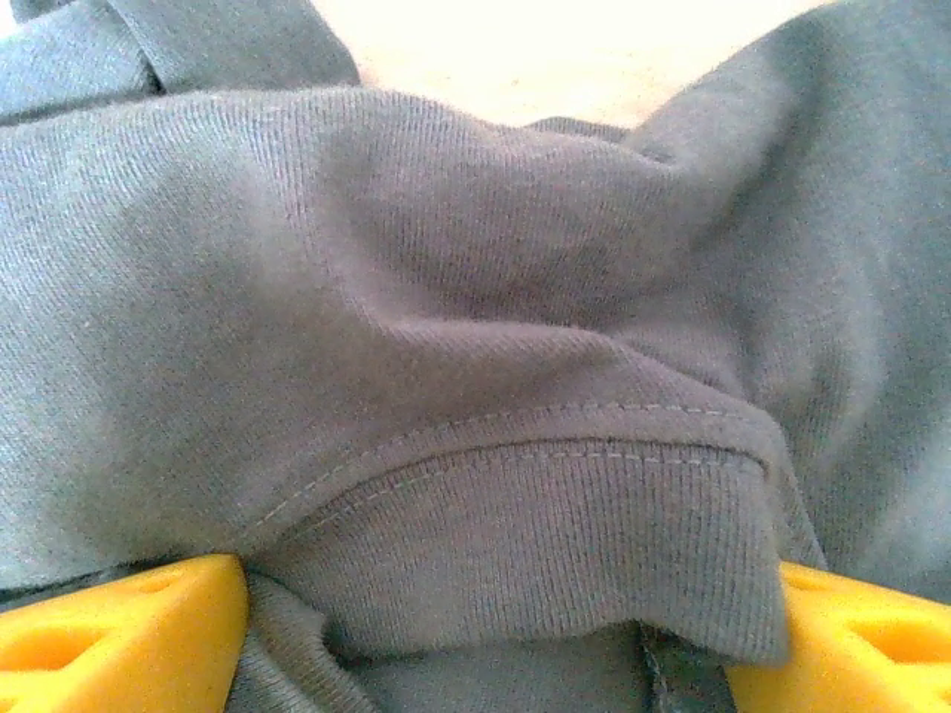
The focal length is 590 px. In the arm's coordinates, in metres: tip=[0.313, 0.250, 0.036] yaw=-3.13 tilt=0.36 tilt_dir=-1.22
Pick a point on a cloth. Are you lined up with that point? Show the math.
Cloth: at (507, 394)
Going straight down, the gripper lands at: (479, 583)
Gap right in the image ≈ 0.005 m
Gap up in the image ≈ 0.032 m
Image right, in the arm's axes = (cos(yaw), sin(yaw)) = (cos(-3.13), sin(-3.13)) = (-1.000, -0.012)
Image up, in the arm's axes = (-sin(yaw), cos(yaw)) = (0.012, -1.000)
Move = gap right * image right + gap up * image up = 0.005 * (-1.000, -0.012) + 0.032 * (0.012, -1.000) = (-0.005, -0.032) m
New position = tip + move = (0.313, 0.250) + (-0.005, -0.032) = (0.308, 0.218) m
Length of the move = sqrt((-0.005)^2 + (-0.032)^2) = 0.032 m
Lined up (within 0.02 m)? 0.032 >= 0.02, so no
